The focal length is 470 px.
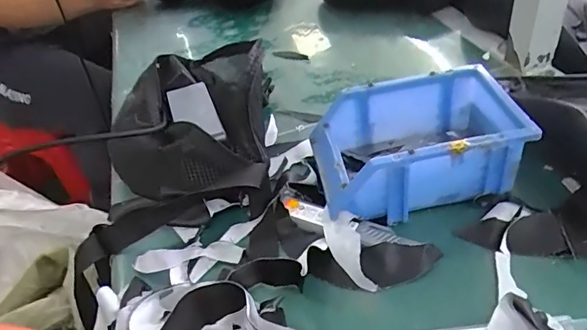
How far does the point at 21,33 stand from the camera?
1.122 m

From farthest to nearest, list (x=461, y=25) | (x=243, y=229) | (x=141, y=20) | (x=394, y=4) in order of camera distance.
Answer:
(x=141, y=20)
(x=394, y=4)
(x=461, y=25)
(x=243, y=229)

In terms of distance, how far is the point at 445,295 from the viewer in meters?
0.367

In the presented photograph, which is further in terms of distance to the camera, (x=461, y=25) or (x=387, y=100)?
(x=461, y=25)

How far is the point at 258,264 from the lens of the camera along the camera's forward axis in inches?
15.38

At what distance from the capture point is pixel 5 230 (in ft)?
2.865

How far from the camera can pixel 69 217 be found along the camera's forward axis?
4.037 ft

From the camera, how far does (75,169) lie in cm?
127.0

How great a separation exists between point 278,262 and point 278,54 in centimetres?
45.6

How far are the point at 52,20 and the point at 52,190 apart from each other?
0.541 m

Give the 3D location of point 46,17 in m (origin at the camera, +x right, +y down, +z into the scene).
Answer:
(-0.525, -0.314, 1.006)

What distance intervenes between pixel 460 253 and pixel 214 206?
0.231m

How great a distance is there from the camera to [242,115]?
50.9cm

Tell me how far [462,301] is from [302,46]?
0.558 m

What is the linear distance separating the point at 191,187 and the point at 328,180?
0.416 feet

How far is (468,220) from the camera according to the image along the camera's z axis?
0.422 m

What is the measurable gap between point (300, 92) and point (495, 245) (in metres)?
0.343

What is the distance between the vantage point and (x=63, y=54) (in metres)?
1.173

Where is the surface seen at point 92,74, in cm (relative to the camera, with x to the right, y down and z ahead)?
(-52.5, -23.7, 123.3)

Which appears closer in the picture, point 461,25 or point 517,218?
point 517,218

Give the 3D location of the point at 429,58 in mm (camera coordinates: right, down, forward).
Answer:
(204, -161, 710)

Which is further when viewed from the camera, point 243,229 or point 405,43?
point 405,43

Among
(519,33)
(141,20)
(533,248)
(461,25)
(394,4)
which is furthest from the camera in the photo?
(141,20)
